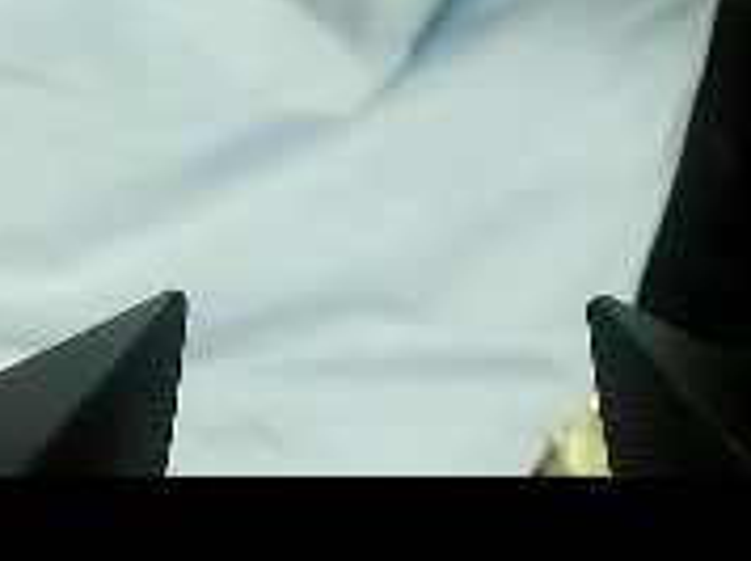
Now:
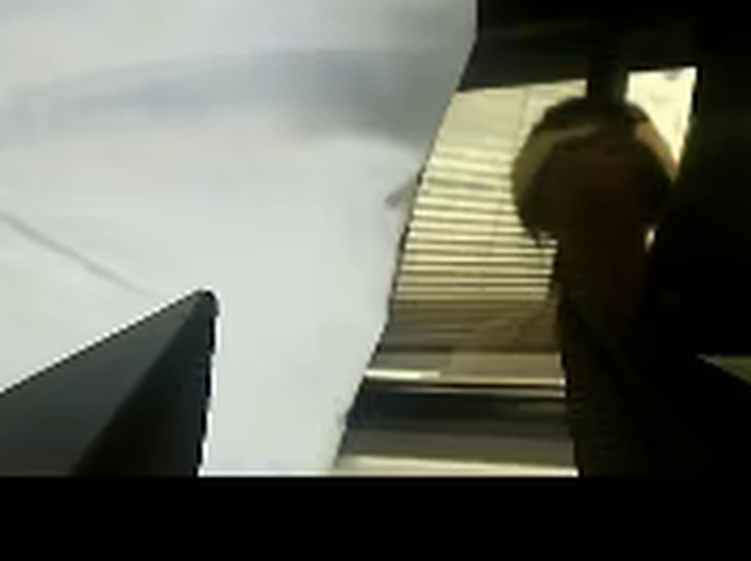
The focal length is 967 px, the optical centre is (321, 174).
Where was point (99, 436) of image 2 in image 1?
on the gripper
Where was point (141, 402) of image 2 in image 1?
on the gripper
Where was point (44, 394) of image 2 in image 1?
on the gripper
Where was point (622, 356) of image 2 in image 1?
on the gripper
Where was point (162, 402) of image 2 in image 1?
on the gripper
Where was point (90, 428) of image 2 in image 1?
on the gripper
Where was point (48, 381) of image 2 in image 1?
on the gripper
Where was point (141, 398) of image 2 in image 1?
on the gripper
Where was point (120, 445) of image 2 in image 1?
on the gripper
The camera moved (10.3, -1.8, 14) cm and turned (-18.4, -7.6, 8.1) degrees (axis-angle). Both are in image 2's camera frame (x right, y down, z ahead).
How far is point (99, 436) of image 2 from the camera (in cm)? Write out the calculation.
Same point in image 1: it moves with the camera, so can't triangulate
Depth by eye ≈ 12.7 cm
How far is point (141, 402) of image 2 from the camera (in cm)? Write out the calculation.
Same point in image 1: it moves with the camera, so can't triangulate
Depth by eye ≈ 14.1 cm
